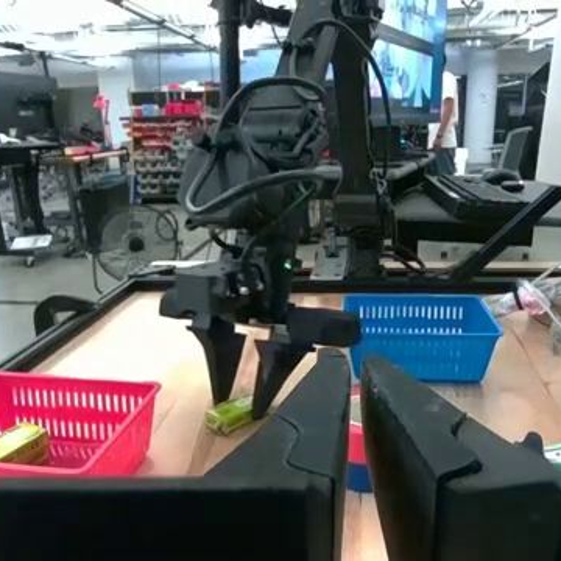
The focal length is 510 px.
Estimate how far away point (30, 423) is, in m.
0.395
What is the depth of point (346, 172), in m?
0.702
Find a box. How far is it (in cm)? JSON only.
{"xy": [228, 413], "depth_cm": 43.9}
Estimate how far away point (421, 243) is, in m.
1.123
